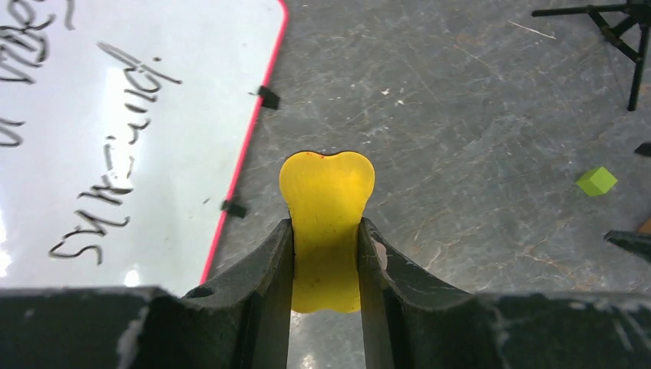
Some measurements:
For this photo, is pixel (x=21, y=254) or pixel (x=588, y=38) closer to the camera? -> pixel (x=21, y=254)
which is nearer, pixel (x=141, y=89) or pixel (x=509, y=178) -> Pretty sure it's pixel (x=141, y=89).
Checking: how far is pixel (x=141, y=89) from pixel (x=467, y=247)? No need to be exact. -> Looks like 42 cm.
